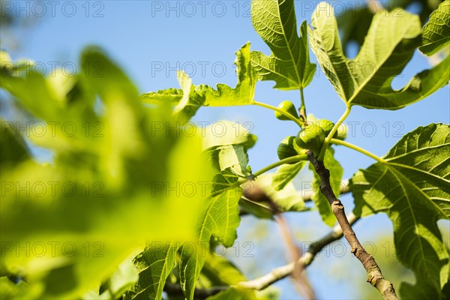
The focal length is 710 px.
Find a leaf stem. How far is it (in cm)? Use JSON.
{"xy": [274, 166], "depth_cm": 69.1}
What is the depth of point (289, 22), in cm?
69.1
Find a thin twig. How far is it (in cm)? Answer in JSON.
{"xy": [275, 271], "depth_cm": 83.0}
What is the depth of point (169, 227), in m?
0.400
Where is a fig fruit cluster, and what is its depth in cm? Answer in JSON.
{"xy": [307, 139], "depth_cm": 65.9}
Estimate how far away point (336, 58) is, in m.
0.651
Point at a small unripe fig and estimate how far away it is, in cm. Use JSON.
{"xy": [311, 138], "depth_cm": 65.9}
